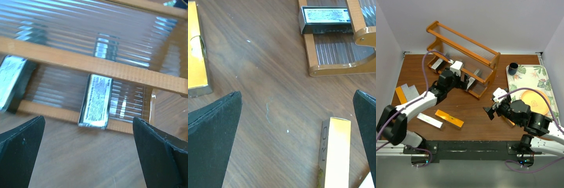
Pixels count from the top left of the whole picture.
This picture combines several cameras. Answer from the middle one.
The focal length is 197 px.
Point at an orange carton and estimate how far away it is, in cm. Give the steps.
Location: (335, 150)
Endpoints: (319, 152), (349, 153)
Size in the image = sqrt((349 - 319)**2 + (153 - 152)**2) = 30 px
Physical size ~ 5.5 cm
Distance from the camera = focal length * physical size / size in the image = 197 * 5.5 / 30 = 36.1 cm
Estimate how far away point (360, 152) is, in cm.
38.9
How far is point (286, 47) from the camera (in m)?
0.45
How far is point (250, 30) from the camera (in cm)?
45.0
